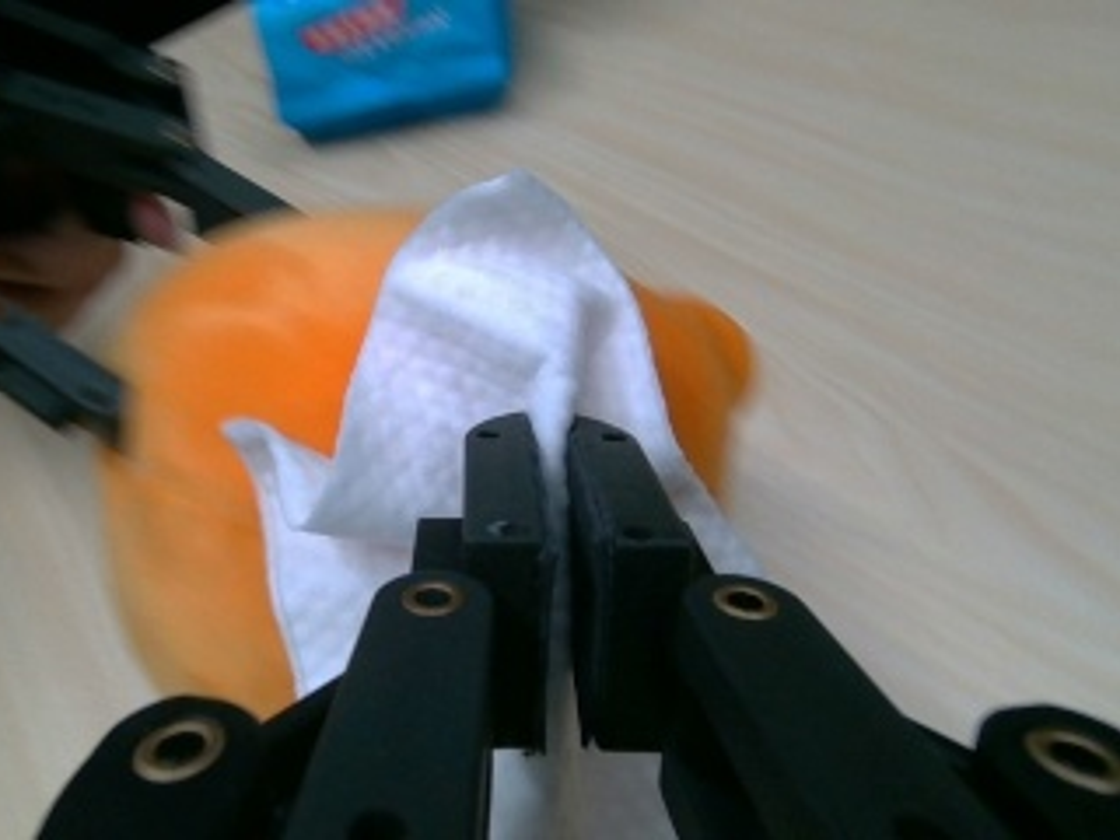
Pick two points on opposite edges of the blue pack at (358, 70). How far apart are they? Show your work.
Physical span: about 10.9 cm
Edge pixels: (271, 70), (509, 70)
Apparent span = 509 - 271 = 238 px
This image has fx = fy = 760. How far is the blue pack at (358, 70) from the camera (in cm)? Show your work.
Depth = focal length * physical span / apparent span = 760 * 10.9 / 238 = 34.8 cm
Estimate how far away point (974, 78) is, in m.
0.309
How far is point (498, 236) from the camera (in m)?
0.144
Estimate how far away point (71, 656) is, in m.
0.219
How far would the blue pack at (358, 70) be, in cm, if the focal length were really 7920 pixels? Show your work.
Depth = focal length * physical span / apparent span = 7920 * 10.9 / 238 = 362.7 cm
